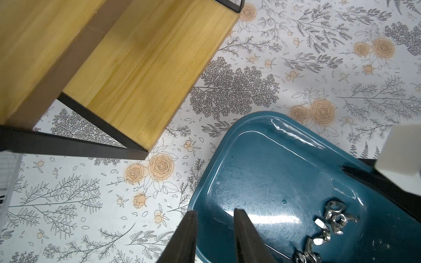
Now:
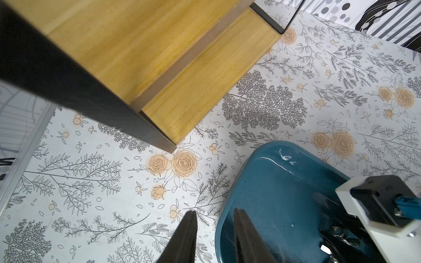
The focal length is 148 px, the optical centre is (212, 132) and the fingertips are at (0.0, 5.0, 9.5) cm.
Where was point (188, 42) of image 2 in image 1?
[62, 42]
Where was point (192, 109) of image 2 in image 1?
[159, 111]
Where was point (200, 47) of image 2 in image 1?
[86, 45]
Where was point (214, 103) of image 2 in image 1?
[180, 100]
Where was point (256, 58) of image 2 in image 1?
[216, 44]
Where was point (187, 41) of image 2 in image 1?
[60, 42]
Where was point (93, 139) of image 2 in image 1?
[68, 162]
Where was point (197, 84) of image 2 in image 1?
[160, 84]
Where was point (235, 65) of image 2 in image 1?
[195, 56]
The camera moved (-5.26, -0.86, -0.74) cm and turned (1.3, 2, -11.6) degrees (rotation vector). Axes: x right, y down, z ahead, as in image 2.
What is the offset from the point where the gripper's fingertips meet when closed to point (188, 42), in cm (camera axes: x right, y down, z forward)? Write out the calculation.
Same point in image 1: (62, 42)
Lens distortion: small
Corrected for the turn = (62, 42) rotated by (-1.3, -2, 11.6) degrees = (75, 14)
Parallax in x = 75 - 188 = -113 px
Pixels from centre = 75 - 212 = -137 px
Depth = (focal length * move right - pixels from centre * move ahead) / parallax = (148 * (-5.26) - (-137) * (-0.74)) / (-113) = (-778.48 - 101.38) / (-113) = -879.86 / (-113) = 7.8 cm
Right of the camera ~ -1.3 cm
Down from the camera ~ -4.4 cm
From the fingertips = (right, down, depth) - fingertips = (-1.3, -4.4, 7.8) - (0.0, 5.0, 9.5) = (-1.3, -9.4, -1.7) cm
Between the fingers? no
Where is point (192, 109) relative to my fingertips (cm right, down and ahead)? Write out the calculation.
Same point in image 1: (159, 111)
Lens distortion: small
Corrected for the turn = (159, 111) rotated by (-1.3, -2, 11.6) degrees = (158, 103)
Parallax in x = 158 - 192 = -34 px
Pixels from centre = 158 - 212 = -54 px
Depth = (focal length * move right - pixels from centre * move ahead) / parallax = (148 * (-5.26) - (-54) * (-0.74)) / (-34) = (-778.48 - 39.96) / (-34) = -818.44 / (-34) = 24.1 cm
Right of the camera ~ -3.3 cm
Down from the camera ~ -3.4 cm
From the fingertips = (right, down, depth) - fingertips = (-3.3, -3.4, 24.1) - (0.0, 5.0, 9.5) = (-3.3, -8.4, 14.6) cm
Between the fingers? no
